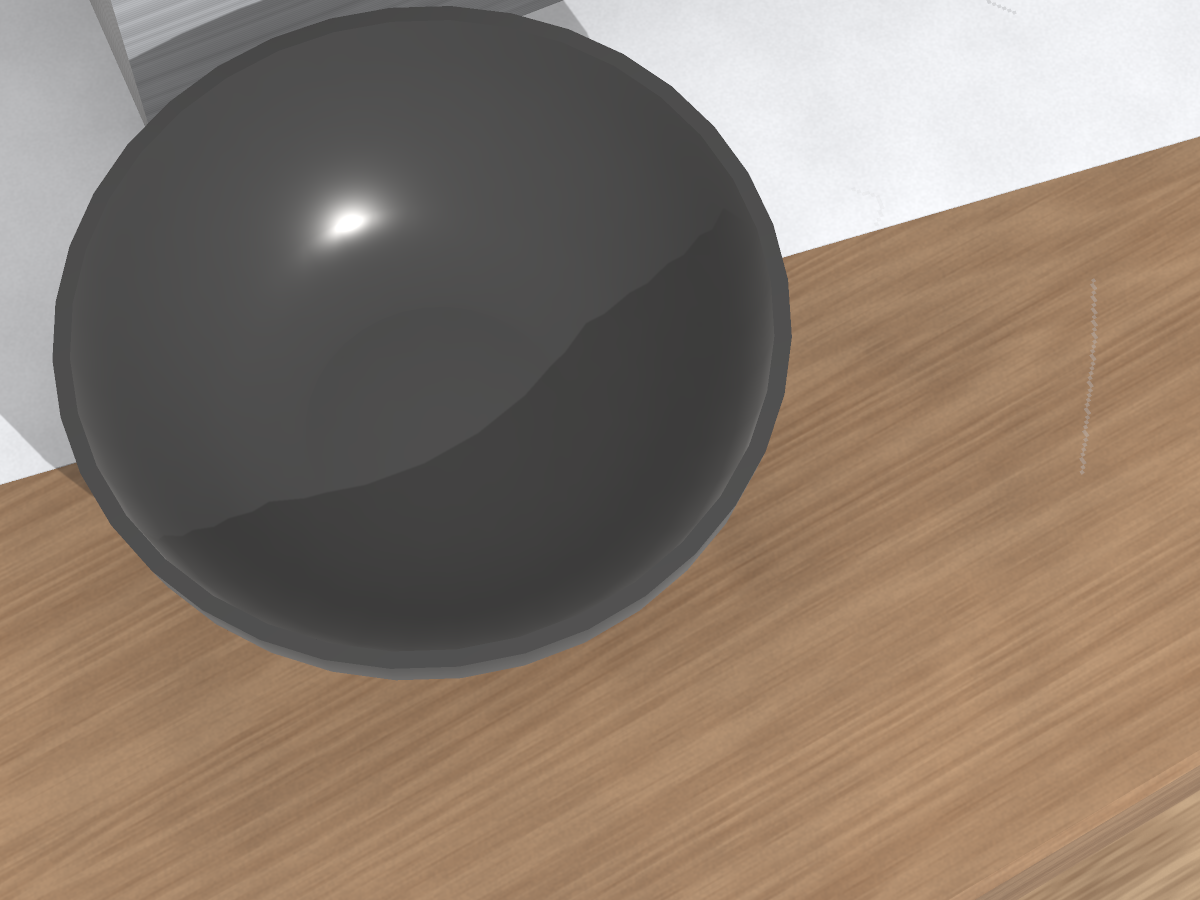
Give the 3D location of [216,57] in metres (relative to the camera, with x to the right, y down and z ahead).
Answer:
(-0.072, -0.074, 0.522)

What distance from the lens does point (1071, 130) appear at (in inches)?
21.43

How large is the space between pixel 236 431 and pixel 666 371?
80 mm

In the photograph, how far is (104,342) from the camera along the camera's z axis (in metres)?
0.489

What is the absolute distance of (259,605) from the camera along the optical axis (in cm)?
48.2

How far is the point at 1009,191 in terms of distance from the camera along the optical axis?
0.539 m

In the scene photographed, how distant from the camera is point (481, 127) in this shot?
0.518 meters

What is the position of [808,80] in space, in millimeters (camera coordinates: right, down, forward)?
(41, -73, 549)

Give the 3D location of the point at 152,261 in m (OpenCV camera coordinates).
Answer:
(-0.081, -0.034, 0.502)

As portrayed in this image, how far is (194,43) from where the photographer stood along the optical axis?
0.515m

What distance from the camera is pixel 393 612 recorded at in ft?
1.622

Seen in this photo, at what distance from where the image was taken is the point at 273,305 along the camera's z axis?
0.520 m

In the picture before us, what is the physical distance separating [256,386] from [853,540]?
115 millimetres

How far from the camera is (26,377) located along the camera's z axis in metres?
0.524

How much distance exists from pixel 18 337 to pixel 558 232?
105 mm

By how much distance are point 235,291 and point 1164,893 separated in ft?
3.076

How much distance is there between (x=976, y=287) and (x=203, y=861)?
18.1cm

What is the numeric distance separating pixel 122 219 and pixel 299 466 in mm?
57
